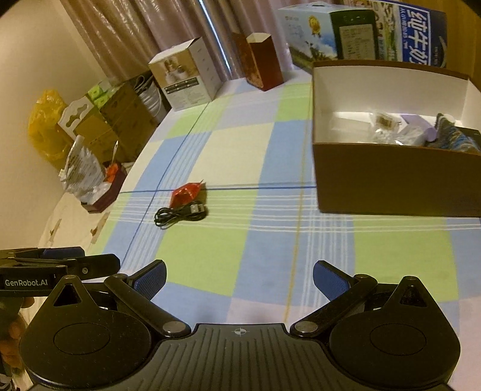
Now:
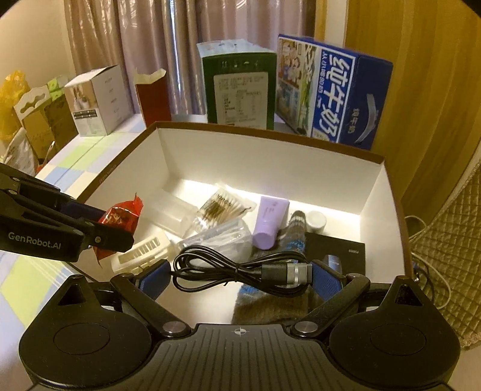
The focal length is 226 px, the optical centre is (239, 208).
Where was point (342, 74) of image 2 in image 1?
[421, 23]
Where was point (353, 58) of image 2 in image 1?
[427, 12]
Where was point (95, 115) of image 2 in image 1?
[196, 83]
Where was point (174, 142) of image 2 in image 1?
[330, 78]
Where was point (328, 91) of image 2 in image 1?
[412, 36]
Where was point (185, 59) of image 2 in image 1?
[227, 37]
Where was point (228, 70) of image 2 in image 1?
[348, 23]
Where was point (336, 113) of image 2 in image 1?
[423, 51]
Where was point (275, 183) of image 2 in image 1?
[409, 102]
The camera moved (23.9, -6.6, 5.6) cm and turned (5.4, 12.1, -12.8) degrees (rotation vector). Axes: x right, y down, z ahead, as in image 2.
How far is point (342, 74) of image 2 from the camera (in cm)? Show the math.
Match in image 1: (421, 23)
Lens distortion: too large to triangulate
Estimated depth ~ 28.0 cm
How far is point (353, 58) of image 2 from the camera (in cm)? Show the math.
Match in image 1: (427, 12)
Lens distortion: too large to triangulate
Estimated depth ~ 24.3 cm
